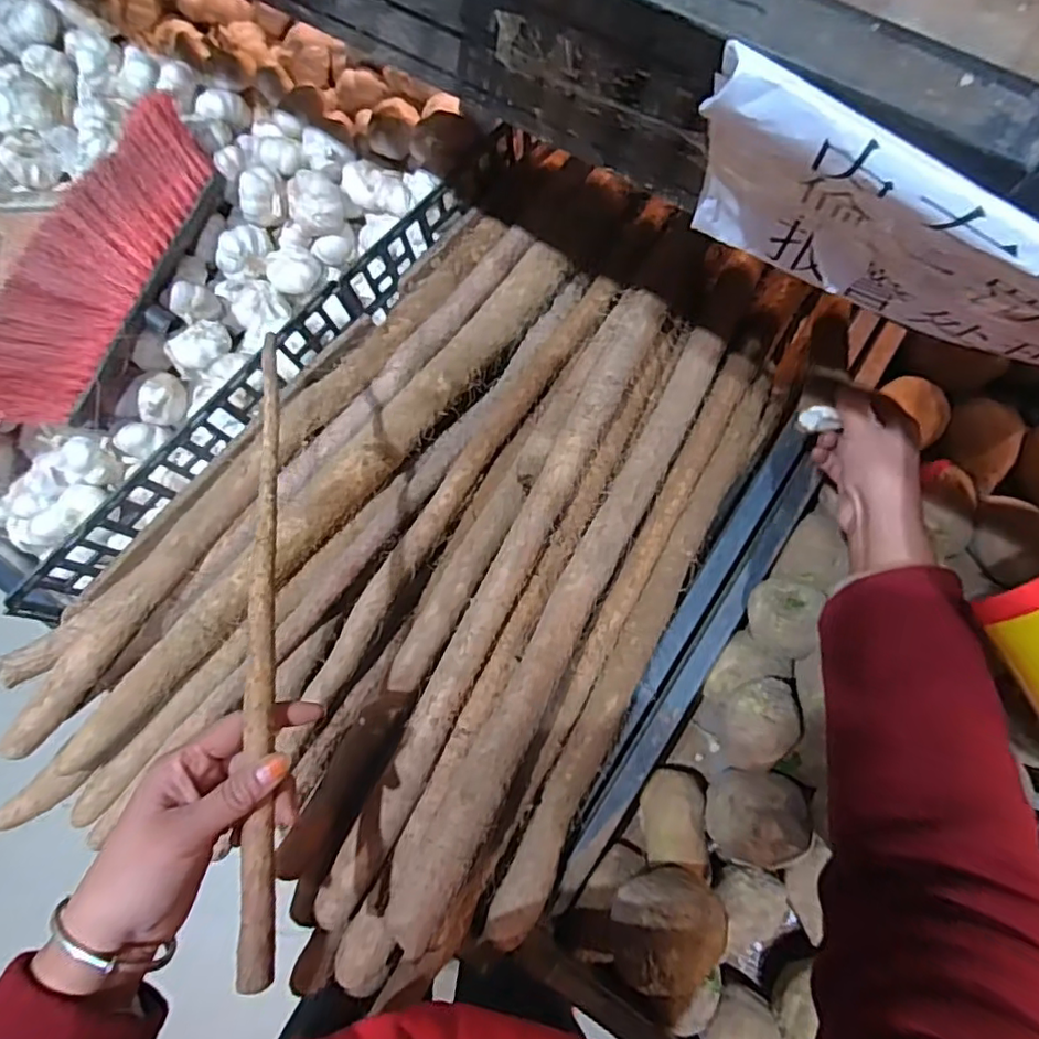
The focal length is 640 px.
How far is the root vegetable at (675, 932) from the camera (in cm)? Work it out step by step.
Endpoints: (670, 865), (670, 1000)
True span: about 10.0 cm
Apparent span = 1000 - 865 = 135 px
Depth = focal length * true span / apparent span = 640 * 10.0 / 135 = 47.4 cm
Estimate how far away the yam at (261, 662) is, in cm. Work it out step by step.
Endpoints: (265, 335), (257, 994)
True span: about 37.1 cm
Apparent span = sqrt((265 - 257)^2 + (994 - 335)^2) = 659 px
Depth = focal length * true span / apparent span = 640 * 37.1 / 659 = 36.0 cm
